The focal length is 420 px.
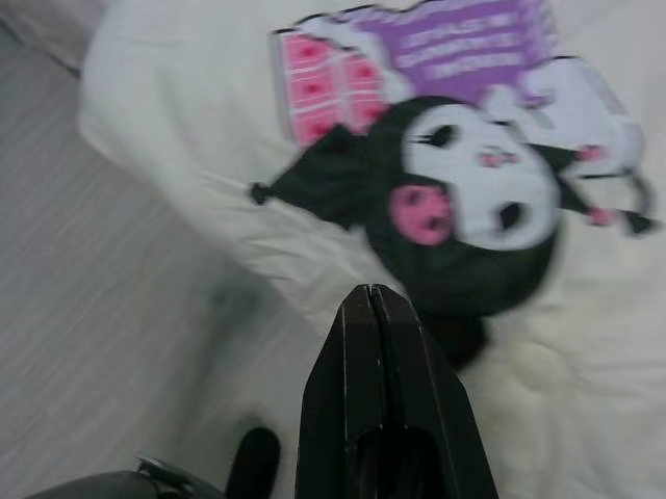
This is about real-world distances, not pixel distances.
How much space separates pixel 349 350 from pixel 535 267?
19.1 centimetres

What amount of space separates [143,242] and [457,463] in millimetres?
866

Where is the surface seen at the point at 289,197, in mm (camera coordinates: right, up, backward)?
(-28, 31, -269)

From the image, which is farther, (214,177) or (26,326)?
(26,326)

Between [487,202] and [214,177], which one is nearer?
[487,202]

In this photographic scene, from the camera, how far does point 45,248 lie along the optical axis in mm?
869

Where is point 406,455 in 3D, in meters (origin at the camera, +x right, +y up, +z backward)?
(0.012, -0.033, -0.067)

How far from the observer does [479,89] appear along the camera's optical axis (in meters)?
0.262

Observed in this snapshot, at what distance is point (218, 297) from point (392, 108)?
61.4 cm

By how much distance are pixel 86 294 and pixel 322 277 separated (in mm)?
739

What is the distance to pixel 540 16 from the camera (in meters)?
0.275

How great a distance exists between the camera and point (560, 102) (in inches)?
10.02

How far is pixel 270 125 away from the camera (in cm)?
27.6

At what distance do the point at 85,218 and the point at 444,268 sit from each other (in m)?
0.851

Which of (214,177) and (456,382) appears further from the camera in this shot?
(214,177)

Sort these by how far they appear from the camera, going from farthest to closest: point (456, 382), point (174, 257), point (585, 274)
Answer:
1. point (174, 257)
2. point (585, 274)
3. point (456, 382)

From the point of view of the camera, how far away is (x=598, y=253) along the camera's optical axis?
0.231 m

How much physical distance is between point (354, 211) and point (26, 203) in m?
0.936

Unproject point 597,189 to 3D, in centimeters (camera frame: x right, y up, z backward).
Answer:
(14.9, 3.2, -23.8)

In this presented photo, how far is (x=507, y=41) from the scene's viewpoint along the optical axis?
0.271m

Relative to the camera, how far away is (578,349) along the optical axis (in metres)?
0.228

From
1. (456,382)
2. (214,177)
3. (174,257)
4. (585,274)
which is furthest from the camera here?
(174,257)

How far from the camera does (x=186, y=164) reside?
0.994 feet
